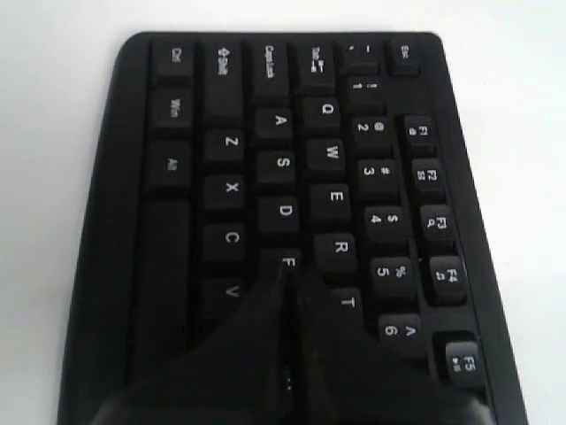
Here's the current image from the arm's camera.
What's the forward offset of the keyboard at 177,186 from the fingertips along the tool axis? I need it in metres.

0.045

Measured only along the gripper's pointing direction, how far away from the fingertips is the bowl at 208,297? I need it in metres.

Not found.

